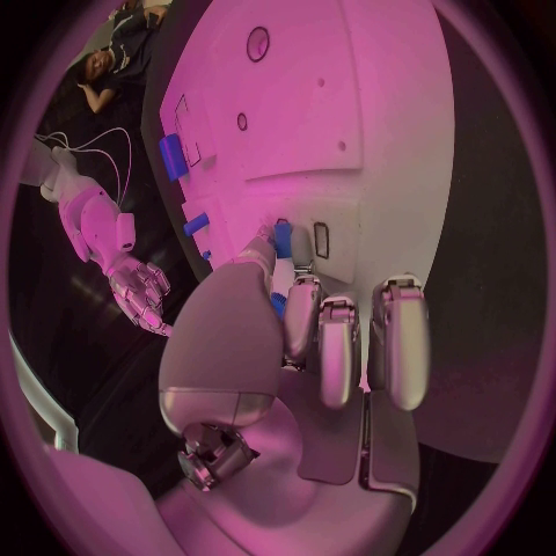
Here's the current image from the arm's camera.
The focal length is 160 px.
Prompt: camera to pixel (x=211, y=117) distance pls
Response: Roughly 12.7 centimeters from the viewpoint.

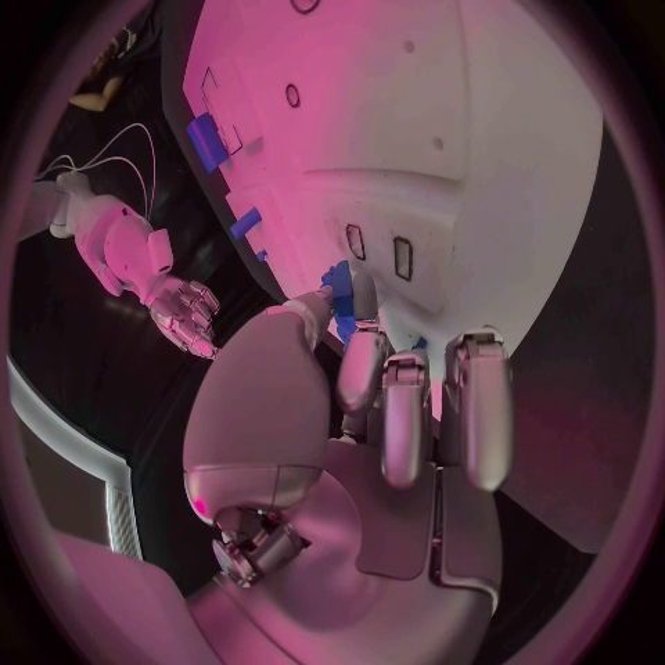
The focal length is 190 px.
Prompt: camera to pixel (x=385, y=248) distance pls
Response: Roughly 11.7 centimeters from the viewpoint.

